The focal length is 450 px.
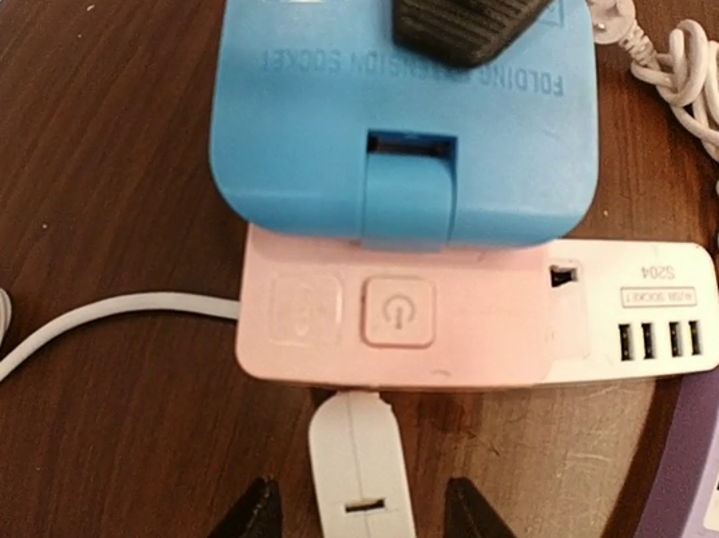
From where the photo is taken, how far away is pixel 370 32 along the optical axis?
2.55 inches

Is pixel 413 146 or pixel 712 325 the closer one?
pixel 413 146

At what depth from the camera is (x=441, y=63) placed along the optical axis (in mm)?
65

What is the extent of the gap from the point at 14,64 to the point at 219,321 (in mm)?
276

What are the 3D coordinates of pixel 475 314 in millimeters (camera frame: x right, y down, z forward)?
(21, 8, 78)

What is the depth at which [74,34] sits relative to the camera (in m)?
0.244

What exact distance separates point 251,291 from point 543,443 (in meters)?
0.130

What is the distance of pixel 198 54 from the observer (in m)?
0.222

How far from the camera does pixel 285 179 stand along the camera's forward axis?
6.8cm

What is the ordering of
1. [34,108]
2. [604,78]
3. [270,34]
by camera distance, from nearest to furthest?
[270,34] → [604,78] → [34,108]

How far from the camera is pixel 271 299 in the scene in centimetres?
7.9

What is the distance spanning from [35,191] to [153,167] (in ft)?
0.262

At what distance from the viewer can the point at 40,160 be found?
210 millimetres

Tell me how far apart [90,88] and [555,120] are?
263 mm

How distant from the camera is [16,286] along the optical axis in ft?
0.611

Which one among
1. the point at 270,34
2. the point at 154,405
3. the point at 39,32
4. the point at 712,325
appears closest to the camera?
the point at 270,34

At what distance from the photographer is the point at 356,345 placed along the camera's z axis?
0.254 feet

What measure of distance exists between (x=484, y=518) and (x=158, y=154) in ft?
0.675

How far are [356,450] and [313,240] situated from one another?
0.039 metres

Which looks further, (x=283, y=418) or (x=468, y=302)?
(x=283, y=418)

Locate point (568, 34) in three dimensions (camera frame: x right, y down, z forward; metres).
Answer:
(0.036, -0.041, 0.065)

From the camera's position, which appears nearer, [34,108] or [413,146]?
[413,146]

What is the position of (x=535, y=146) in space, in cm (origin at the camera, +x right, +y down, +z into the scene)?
(2.8, -2.0, 6.7)
